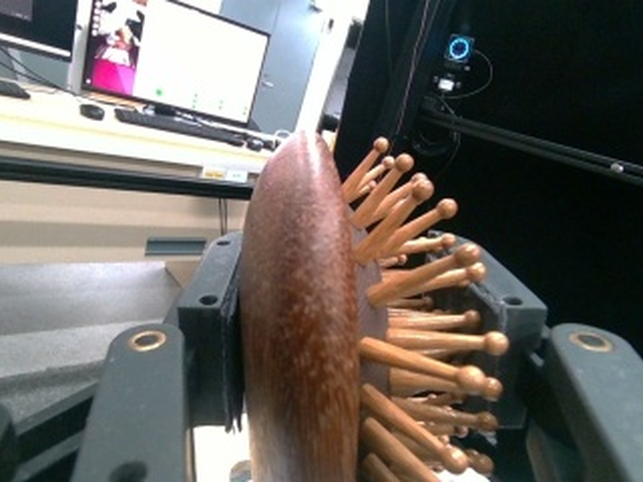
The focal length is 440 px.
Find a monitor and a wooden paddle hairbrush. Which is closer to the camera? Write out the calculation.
Monitor: at (175, 59), depth ≈ 151.6 cm
Wooden paddle hairbrush: at (306, 288), depth ≈ 7.2 cm
Compare the depths: 7.2 < 151.6
Answer: wooden paddle hairbrush
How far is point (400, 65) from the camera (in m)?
1.276
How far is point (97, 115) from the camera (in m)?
1.254
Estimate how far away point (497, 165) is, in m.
1.247
